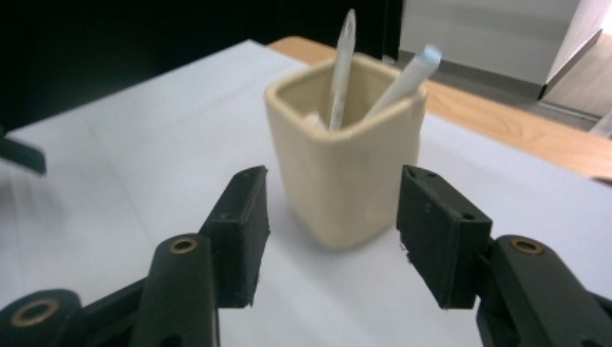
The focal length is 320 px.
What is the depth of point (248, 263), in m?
0.08
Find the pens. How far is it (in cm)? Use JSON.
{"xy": [342, 68], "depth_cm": 21.3}
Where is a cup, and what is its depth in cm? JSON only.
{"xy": [344, 162], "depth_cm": 16.8}
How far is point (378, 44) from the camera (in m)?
1.38
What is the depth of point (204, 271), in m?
0.06
